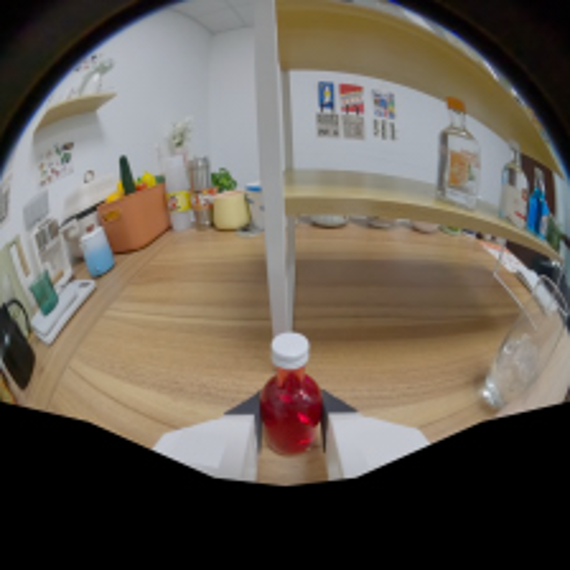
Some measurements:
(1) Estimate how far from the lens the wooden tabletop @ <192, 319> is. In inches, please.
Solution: about 10.5 inches
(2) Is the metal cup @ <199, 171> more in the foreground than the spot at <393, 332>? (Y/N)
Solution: N
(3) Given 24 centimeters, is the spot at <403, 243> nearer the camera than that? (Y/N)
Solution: N
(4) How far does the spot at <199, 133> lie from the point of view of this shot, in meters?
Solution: about 1.371 meters
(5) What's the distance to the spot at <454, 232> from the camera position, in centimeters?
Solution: about 51.4 centimeters
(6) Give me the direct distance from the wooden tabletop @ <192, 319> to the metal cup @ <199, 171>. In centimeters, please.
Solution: about 40.5 centimeters
